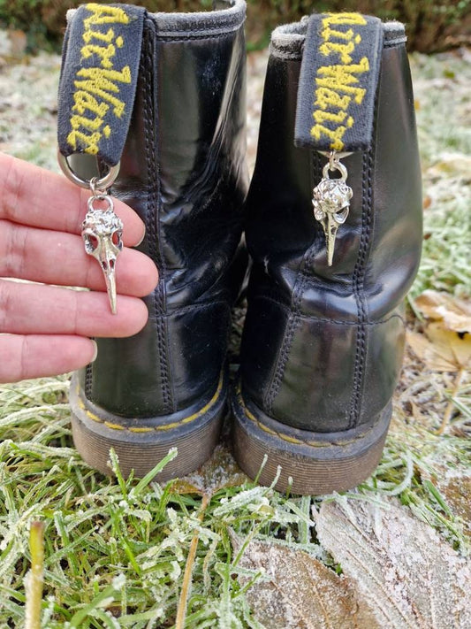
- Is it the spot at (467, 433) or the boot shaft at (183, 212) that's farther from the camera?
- the spot at (467, 433)
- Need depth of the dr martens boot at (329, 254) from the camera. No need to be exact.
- 14 in
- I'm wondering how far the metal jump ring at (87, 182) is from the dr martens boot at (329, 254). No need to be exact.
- 4 in
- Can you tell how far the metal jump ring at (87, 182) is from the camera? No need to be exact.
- 13 in
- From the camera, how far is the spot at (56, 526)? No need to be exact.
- 15 in
